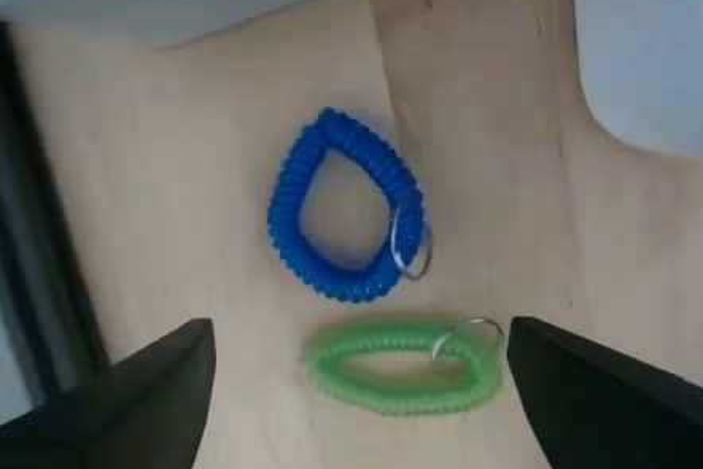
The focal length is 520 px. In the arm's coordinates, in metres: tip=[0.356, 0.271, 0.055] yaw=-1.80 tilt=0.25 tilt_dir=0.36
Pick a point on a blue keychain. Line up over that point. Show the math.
Blue keychain: pixel (344, 228)
Spot straight below the gripper: (365, 288)
Offset right in the image ≈ -0.006 m
Offset up in the image ≈ 0.018 m
Image right, in the arm's axes = (cos(yaw), sin(yaw)) = (cos(-1.80), sin(-1.80)) = (-0.227, -0.974)
Image up, in the arm's axes = (-sin(yaw), cos(yaw)) = (0.974, -0.227)
Move = offset right × image right + offset up × image up = -0.006 × (-0.227, -0.974) + 0.018 × (0.974, -0.227) = (0.019, 0.002) m
Goal = tip + move = (0.356, 0.271) + (0.019, 0.002) = (0.375, 0.273) m
Length of the move = √(0.019² + 0.002²) = 0.019 m
Lined up to begin with (within 0.02 m)? 0.019 < 0.02, so yes
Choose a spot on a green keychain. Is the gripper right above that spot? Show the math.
Green keychain: pixel (403, 369)
Spot straight below the gripper: (365, 288)
Offset right in the image ≈ 0.012 m
Offset up in the image ≈ -0.026 m
Image right, in the arm's axes = (cos(yaw), sin(yaw)) = (cos(-1.80), sin(-1.80)) = (-0.227, -0.974)
Image up, in the arm's axes = (-sin(yaw), cos(yaw)) = (0.974, -0.227)
Move = offset right × image right + offset up × image up = 0.012 × (-0.227, -0.974) + (-0.026) × (0.974, -0.227) = (-0.028, -0.006) m
Goal = tip + move = (0.356, 0.271) + (-0.028, -0.006) = (0.328, 0.265) m
Length of the move = √((-0.028)² + (-0.006)²) = 0.029 m
Lined up (within 0.02 m)? 0.029 ≥ 0.02, so no
